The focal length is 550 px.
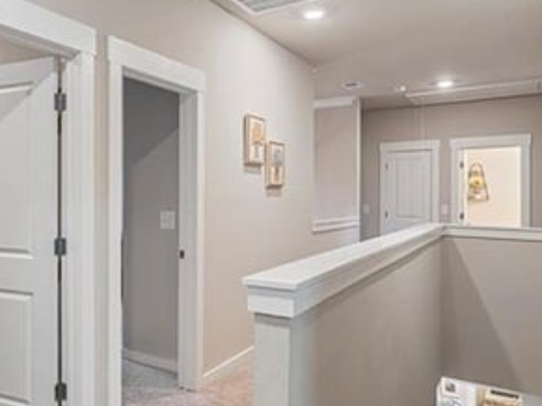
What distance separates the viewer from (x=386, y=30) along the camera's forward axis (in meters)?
4.82

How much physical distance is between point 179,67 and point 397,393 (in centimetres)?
227

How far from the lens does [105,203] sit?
106 inches

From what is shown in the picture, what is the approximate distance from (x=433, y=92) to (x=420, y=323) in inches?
178

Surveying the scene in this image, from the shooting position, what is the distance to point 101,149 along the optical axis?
268 cm

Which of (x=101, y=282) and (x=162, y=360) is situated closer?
(x=101, y=282)

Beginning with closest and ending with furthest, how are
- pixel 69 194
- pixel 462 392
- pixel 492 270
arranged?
pixel 69 194 → pixel 492 270 → pixel 462 392

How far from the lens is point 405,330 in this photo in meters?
3.46

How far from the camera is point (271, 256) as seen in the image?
15.6ft

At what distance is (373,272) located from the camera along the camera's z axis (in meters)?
2.66

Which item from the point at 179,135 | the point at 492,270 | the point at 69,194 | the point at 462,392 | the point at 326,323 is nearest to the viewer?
the point at 326,323

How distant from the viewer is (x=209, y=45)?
3.76m

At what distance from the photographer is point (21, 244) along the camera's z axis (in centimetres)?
257

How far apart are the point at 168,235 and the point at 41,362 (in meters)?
1.68

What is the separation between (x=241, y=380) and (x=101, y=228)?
5.84ft

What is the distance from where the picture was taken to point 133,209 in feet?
13.8

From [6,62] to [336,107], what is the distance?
573cm

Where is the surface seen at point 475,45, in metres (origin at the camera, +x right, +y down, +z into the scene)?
(1.78, -1.42, 5.49)

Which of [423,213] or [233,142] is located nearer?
[233,142]

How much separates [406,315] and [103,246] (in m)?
1.88

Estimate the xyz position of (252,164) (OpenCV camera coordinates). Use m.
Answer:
(-0.17, -0.30, 4.37)

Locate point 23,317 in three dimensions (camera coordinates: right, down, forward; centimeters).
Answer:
(-123, 57, 256)

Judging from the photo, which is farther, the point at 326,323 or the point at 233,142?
the point at 233,142
